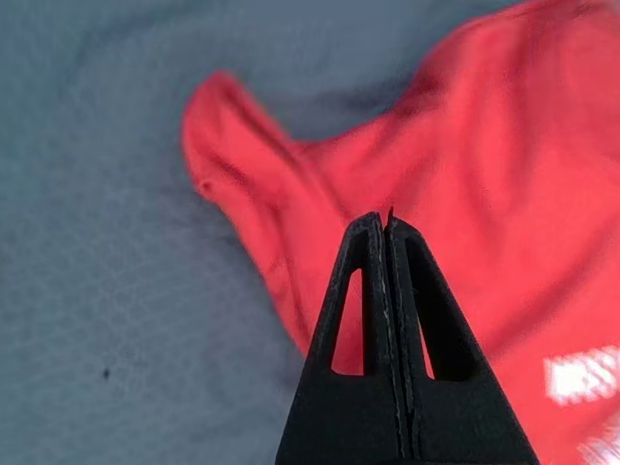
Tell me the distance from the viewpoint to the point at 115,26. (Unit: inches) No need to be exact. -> 7 in.
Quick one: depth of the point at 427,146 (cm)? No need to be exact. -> 23 cm.
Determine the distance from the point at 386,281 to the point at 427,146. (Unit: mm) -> 143 mm.
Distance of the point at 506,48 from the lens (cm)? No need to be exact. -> 24 cm.
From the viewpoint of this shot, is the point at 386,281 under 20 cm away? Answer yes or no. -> Yes.
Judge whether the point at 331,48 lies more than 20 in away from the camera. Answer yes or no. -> No.
